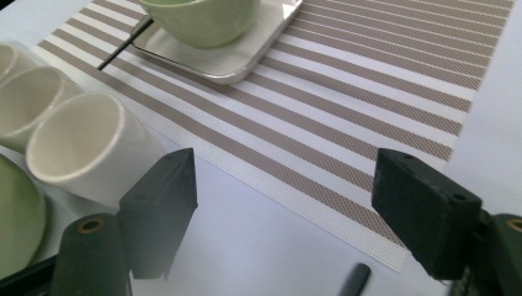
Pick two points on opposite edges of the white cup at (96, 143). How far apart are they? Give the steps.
Physical span ≈ 5.5 cm
Endpoints: (60, 186), (126, 110)
Span in the image = √((126 - 60)² + (186 - 110)²) = 101 px
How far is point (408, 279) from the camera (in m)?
0.153
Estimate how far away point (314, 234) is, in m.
0.174
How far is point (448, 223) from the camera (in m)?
0.061
